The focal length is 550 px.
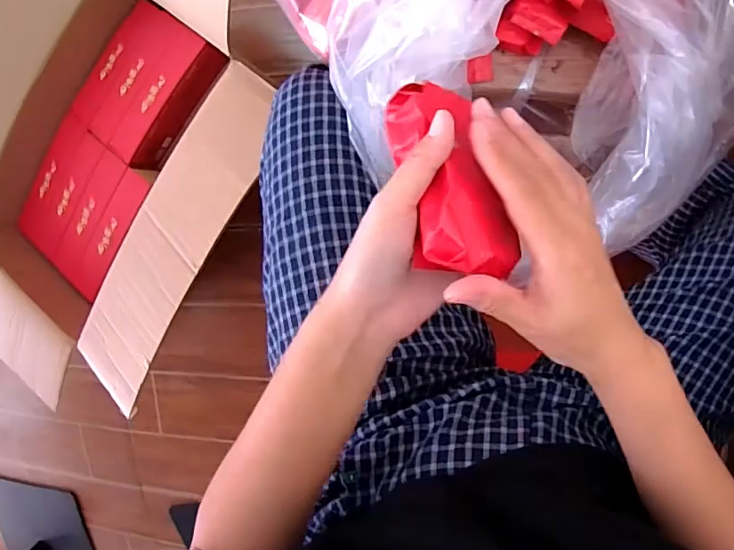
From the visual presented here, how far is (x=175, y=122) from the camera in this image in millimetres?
951

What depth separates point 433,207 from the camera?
279 mm

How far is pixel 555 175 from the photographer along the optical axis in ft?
0.929

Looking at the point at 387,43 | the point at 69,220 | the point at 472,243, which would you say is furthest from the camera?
the point at 69,220

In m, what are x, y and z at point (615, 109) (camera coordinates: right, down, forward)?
(0.238, -0.171, 0.487)

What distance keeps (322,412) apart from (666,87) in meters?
0.365

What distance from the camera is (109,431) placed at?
1103 millimetres

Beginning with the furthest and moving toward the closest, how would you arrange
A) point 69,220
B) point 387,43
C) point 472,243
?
point 69,220 > point 387,43 > point 472,243

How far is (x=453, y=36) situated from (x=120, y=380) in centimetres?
68.0

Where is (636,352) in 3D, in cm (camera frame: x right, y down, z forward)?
(15.2, 4.4, 28.2)

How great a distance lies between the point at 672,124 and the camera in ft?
1.279

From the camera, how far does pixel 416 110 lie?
0.302m

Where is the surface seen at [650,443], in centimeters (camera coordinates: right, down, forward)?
(16.9, 10.3, 28.8)

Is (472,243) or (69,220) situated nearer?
(472,243)

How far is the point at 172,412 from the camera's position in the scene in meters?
1.097

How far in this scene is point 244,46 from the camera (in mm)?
1003

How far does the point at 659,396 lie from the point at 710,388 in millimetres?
190

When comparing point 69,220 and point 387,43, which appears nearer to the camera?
point 387,43

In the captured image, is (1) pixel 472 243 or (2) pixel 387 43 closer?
(1) pixel 472 243

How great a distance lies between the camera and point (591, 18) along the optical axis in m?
0.490

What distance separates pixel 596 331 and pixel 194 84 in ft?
2.801

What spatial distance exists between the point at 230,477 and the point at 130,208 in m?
0.742

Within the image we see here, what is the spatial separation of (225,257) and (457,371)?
0.781m
